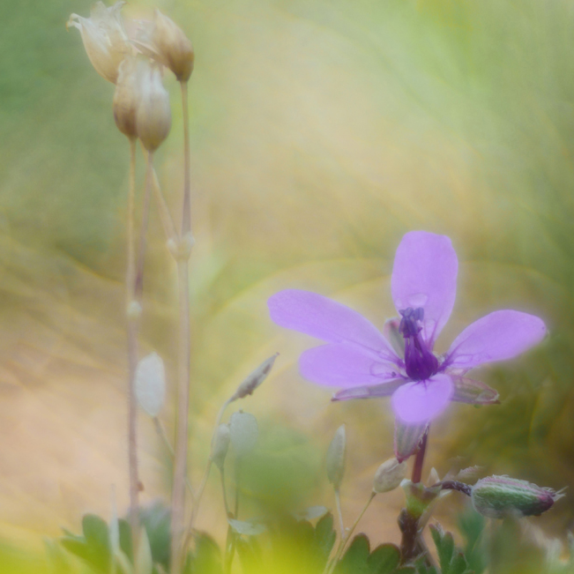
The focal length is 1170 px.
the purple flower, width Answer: About 1.5 centimeters, judging by the image.
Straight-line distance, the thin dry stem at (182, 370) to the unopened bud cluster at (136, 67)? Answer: Around 1.6 centimeters.
